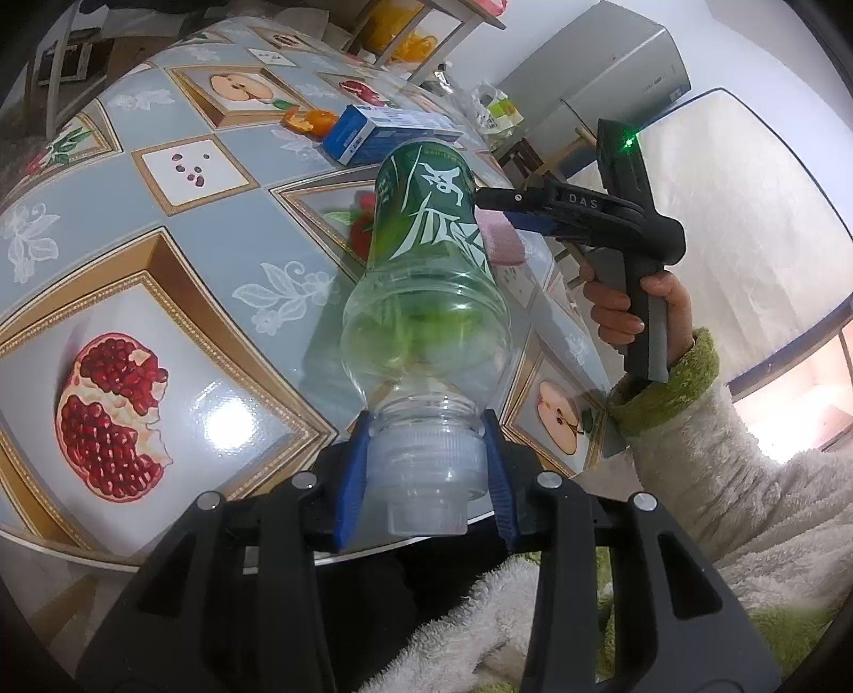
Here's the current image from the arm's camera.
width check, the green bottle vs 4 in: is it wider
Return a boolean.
False
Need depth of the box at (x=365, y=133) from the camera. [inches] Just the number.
8.4
